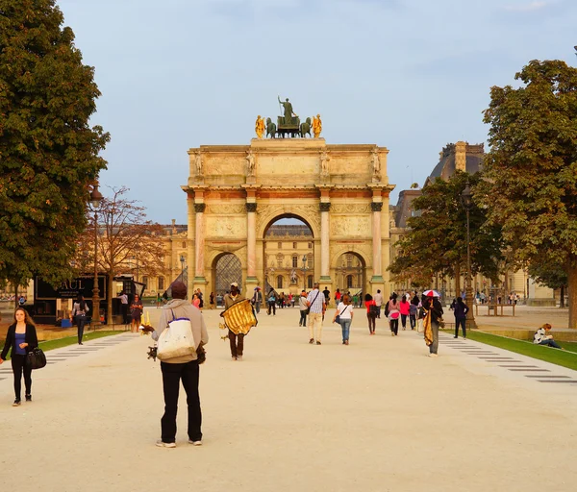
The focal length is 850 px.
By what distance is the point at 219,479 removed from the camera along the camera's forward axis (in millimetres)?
7660

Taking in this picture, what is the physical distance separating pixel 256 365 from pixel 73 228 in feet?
46.5

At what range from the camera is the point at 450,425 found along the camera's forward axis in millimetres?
10602

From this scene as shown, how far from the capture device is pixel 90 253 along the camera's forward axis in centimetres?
5409

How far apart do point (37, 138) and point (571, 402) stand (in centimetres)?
2122

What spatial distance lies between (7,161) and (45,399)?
17.0m

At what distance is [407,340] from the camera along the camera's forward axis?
92.9 ft

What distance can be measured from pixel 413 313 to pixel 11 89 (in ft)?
61.2

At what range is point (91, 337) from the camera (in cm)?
3003

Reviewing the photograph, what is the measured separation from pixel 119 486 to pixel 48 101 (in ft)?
77.9

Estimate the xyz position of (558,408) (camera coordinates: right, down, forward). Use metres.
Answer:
(3.82, 2.31, 12.01)

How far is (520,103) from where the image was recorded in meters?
36.0

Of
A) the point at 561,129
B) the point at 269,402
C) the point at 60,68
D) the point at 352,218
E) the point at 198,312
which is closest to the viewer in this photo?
the point at 198,312

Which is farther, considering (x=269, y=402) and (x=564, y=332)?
(x=564, y=332)

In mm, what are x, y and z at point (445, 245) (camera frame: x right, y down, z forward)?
(7984, -24, 43031)

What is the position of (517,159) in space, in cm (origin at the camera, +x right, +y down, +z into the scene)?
(958, -360, 3541)

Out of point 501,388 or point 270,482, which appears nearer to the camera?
point 270,482

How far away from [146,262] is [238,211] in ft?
51.6

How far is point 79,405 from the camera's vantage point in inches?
488

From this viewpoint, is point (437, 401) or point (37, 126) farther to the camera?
point (37, 126)

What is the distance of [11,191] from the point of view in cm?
2805

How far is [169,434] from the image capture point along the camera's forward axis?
916cm

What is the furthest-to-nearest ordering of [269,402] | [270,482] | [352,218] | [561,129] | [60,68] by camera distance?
1. [352,218]
2. [561,129]
3. [60,68]
4. [269,402]
5. [270,482]
